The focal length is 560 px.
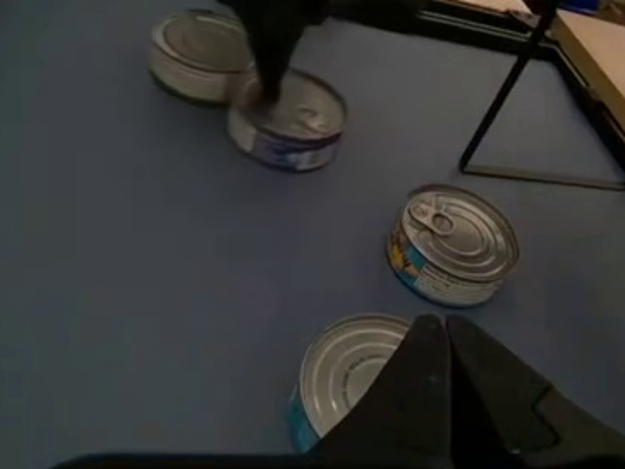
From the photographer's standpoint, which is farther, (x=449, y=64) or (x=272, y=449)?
(x=449, y=64)

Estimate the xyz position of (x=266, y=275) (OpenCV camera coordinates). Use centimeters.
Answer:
(-2.6, 2.5, 33.8)

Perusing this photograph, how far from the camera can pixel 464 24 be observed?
62.1cm

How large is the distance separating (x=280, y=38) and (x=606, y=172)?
34.7 cm

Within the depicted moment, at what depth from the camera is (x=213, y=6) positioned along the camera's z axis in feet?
1.754

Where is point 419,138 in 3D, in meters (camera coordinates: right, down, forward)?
(0.093, -0.082, 0.473)

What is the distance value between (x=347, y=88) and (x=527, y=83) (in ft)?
0.762

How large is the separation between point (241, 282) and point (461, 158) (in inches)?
8.83

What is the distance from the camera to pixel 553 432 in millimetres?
59

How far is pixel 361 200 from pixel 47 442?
24.0cm

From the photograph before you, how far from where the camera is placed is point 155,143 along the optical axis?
1.288 ft

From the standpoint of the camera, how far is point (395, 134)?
1.532 feet

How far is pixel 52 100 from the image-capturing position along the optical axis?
1.305 feet

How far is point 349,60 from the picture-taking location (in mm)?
529

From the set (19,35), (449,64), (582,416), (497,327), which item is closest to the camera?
(582,416)

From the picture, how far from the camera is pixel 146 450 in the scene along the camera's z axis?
257 mm

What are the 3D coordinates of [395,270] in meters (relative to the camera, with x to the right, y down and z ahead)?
(0.055, 0.023, 0.358)

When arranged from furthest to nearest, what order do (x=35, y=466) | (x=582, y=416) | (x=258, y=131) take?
(x=258, y=131)
(x=35, y=466)
(x=582, y=416)

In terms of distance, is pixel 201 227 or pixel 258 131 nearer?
pixel 201 227

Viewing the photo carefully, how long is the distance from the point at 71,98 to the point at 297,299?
0.707 feet

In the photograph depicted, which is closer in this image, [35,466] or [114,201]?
[35,466]

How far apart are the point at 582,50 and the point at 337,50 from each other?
0.263 metres

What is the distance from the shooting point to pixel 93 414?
0.263 meters
